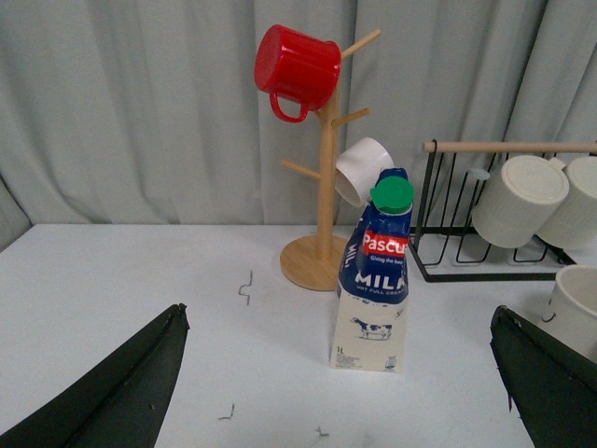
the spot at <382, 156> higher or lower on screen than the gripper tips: higher
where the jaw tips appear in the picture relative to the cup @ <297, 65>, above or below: below
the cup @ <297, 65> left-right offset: left by 1 centimeter
